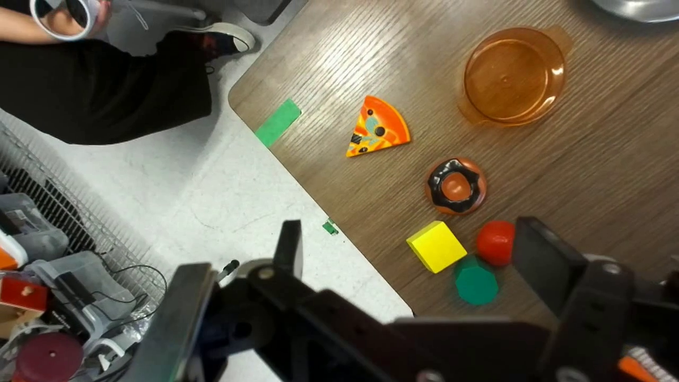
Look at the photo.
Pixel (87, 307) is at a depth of 108.9 centimeters.
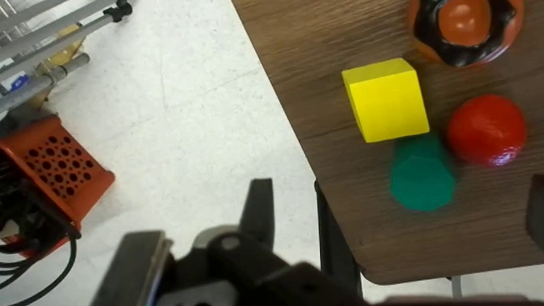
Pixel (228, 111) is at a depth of 116.5 centimeters.
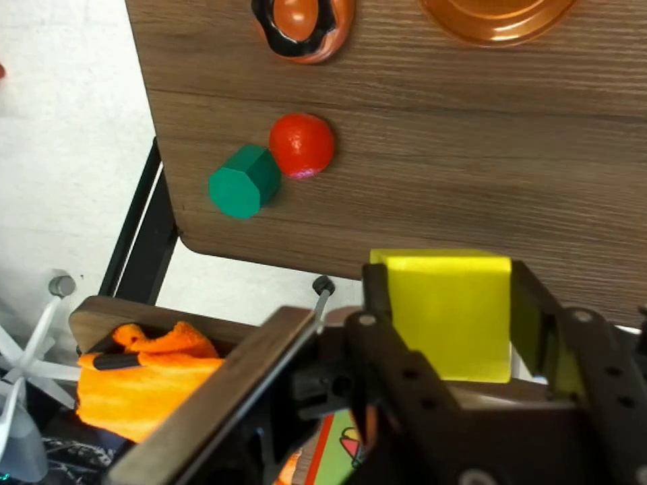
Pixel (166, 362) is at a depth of 26.5 centimeters.
